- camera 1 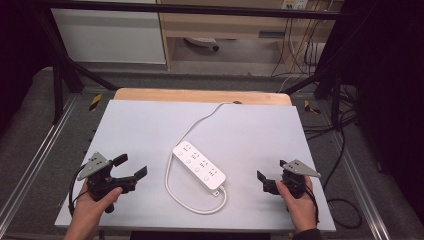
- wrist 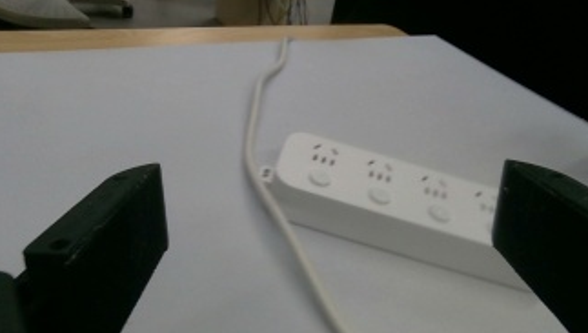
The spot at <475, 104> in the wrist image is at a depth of 50 cm.
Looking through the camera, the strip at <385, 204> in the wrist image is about 26 cm away.
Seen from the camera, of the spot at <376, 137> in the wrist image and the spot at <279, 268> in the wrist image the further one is the spot at <376, 137> in the wrist image.
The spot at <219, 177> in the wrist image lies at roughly 29 cm from the camera.
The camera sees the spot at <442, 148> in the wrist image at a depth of 40 cm.
